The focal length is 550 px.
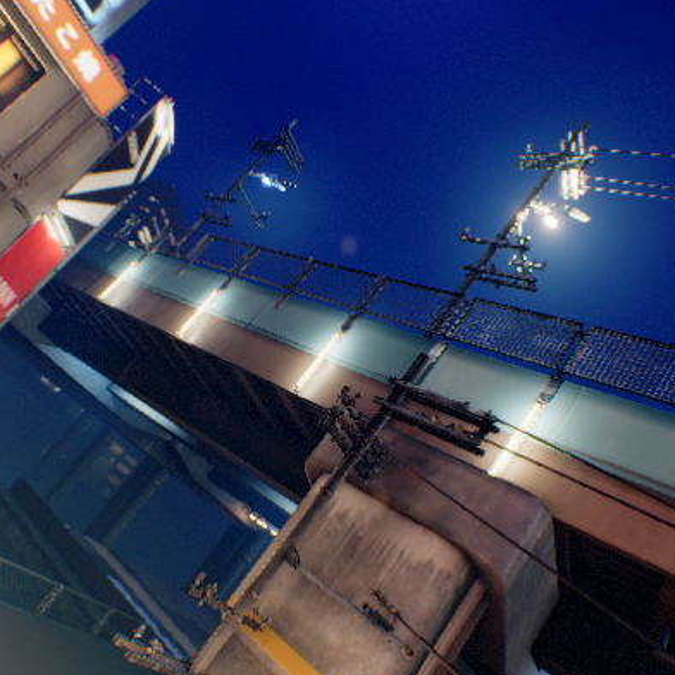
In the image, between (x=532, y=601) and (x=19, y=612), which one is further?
(x=19, y=612)

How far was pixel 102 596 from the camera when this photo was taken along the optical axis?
835 inches

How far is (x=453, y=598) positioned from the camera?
27.7 feet

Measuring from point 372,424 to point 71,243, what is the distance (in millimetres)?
12005

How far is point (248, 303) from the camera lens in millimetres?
15929

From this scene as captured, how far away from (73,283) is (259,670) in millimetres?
17355

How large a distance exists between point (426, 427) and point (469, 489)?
1542mm

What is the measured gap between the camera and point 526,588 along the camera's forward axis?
9.35 metres

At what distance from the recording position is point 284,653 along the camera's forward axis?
8348 millimetres

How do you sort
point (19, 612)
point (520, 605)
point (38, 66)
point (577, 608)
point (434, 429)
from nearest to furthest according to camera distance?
point (434, 429)
point (520, 605)
point (577, 608)
point (38, 66)
point (19, 612)

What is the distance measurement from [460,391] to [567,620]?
5.11 m

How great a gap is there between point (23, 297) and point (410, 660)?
1397 centimetres

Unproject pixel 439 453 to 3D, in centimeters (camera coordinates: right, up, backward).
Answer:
(177, -209, -972)

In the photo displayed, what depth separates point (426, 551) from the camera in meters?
8.72

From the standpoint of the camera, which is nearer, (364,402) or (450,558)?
(450,558)

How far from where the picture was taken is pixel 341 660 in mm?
8015

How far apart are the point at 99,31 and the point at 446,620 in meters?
44.2

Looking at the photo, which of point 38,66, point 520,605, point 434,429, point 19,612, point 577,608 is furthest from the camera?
point 19,612

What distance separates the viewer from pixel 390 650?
7937mm

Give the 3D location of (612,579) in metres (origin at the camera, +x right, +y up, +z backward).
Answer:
(4.95, -4.45, -10.07)

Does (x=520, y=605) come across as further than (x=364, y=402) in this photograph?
No

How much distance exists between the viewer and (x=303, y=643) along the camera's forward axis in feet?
27.4

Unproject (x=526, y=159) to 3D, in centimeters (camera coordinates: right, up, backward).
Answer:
(508, 475, -1631)
